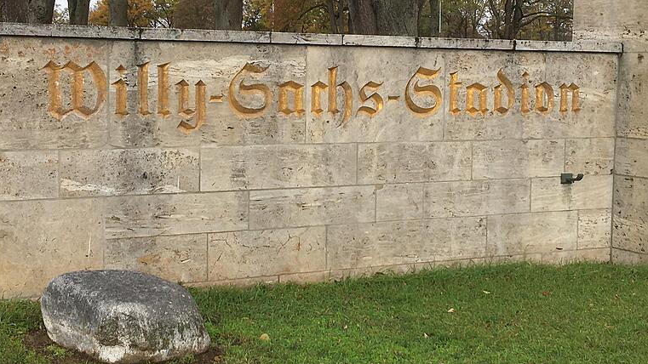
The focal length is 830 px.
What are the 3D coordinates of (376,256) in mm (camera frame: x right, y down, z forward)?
(459, 648, 7230)

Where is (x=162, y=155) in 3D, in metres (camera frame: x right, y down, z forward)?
(-1.24, -0.21, 6.39)

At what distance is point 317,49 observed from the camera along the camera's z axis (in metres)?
6.85

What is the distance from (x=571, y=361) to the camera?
5186 millimetres

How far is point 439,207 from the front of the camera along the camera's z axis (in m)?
7.41

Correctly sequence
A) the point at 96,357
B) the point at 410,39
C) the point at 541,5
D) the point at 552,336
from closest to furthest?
the point at 96,357 → the point at 552,336 → the point at 410,39 → the point at 541,5

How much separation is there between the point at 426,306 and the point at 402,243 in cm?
102

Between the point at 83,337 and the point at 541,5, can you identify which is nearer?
the point at 83,337

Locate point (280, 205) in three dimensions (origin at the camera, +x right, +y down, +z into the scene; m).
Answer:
(-0.36, 0.19, 6.83)

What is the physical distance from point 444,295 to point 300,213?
4.44 feet

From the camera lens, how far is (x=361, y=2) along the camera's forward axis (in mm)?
13972

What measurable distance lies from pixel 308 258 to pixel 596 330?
93.5 inches

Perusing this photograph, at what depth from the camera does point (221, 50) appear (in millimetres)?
6525

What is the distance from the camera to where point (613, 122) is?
8187mm

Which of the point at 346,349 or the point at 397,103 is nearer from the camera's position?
the point at 346,349

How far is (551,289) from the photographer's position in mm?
7022

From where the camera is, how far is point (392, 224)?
23.8 ft

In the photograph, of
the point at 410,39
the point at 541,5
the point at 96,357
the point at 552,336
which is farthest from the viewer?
the point at 541,5

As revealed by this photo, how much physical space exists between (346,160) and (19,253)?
8.82 feet

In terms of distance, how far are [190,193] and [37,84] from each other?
54.7 inches

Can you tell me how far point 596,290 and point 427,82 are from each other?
229 cm

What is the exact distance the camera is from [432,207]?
739cm

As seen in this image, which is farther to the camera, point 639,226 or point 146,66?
point 639,226
